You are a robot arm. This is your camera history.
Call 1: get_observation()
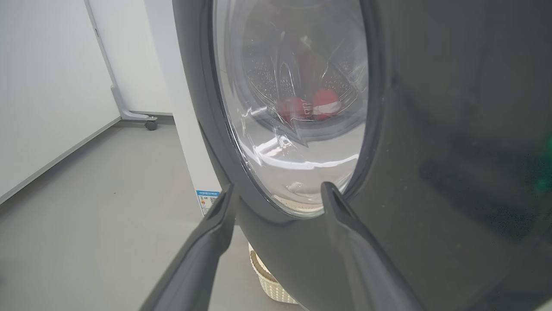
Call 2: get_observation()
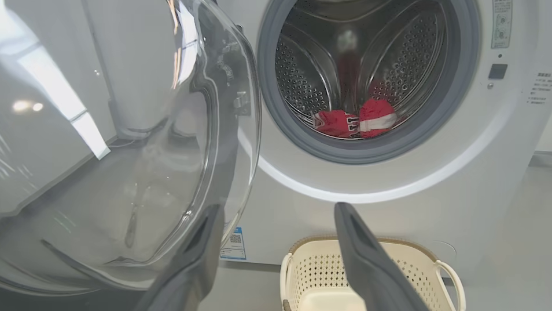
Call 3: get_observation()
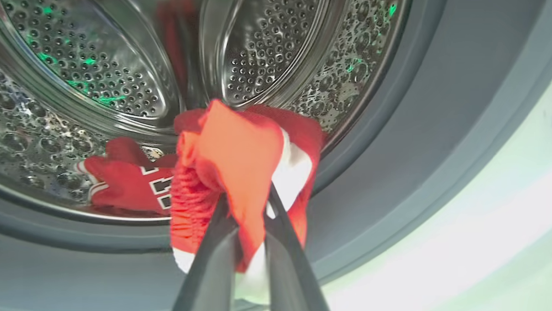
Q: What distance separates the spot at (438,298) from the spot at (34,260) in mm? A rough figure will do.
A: 238 millimetres
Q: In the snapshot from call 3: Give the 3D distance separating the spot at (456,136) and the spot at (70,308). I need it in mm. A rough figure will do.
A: 194 millimetres
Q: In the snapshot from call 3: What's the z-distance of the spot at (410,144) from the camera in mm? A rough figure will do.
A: 122 millimetres
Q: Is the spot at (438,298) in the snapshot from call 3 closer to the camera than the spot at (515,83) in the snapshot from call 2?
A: Yes
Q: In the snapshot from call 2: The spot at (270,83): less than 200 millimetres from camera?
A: No
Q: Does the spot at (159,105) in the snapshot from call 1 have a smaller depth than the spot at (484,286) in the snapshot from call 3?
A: No
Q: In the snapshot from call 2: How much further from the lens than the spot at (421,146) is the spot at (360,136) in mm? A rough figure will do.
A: 79 millimetres
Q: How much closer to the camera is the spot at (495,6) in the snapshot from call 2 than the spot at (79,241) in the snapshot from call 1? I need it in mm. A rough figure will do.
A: 198 millimetres
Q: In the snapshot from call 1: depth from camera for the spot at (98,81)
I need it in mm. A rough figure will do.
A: 880 millimetres
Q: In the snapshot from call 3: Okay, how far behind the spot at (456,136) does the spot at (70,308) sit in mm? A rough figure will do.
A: 22 millimetres
